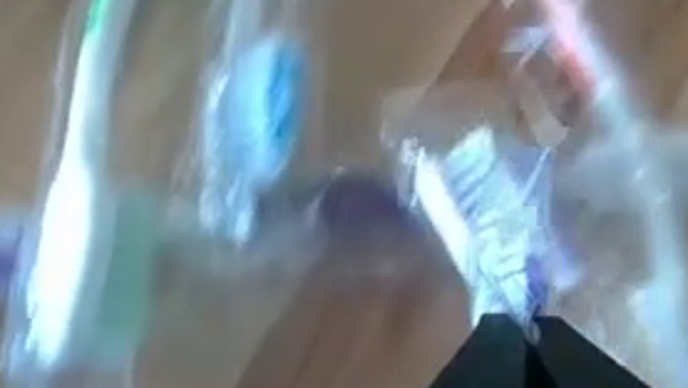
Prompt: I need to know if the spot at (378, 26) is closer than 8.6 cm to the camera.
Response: No

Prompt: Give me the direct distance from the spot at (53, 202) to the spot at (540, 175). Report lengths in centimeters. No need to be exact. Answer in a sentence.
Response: The 3D distance between the spot at (53, 202) and the spot at (540, 175) comes to 8 cm.

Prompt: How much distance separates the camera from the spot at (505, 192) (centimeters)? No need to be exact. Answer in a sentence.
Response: The distance between the lens and the spot at (505, 192) is 14 cm.

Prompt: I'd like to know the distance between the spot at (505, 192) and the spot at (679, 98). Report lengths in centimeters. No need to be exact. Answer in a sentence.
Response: distance from the spot at (505, 192) to the spot at (679, 98) is roughly 5 cm

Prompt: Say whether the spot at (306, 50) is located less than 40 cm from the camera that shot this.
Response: Yes

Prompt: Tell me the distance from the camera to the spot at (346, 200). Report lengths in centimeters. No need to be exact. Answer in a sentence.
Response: The distance from the camera to the spot at (346, 200) is 15 cm.

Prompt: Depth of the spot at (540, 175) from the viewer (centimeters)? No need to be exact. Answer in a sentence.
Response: The spot at (540, 175) lies at roughly 15 cm from the camera.

